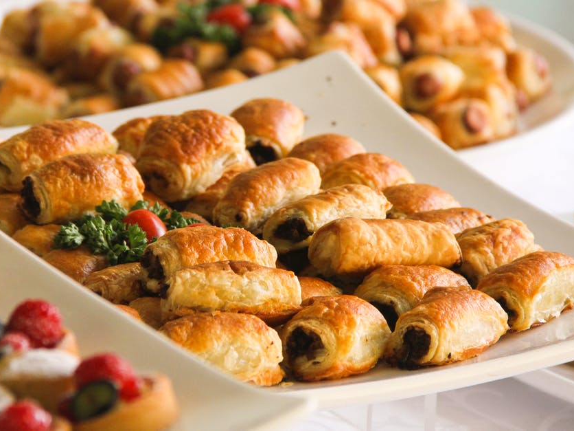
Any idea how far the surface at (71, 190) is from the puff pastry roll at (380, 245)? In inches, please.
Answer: ~5.7 in
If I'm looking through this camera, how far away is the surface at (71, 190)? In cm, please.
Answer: Roughly 69.5 cm.
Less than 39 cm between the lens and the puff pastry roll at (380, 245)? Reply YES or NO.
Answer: NO.
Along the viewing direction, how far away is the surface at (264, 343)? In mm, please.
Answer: I'd estimate 609 mm.
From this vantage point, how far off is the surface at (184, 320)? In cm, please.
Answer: Close to 60.8 cm.
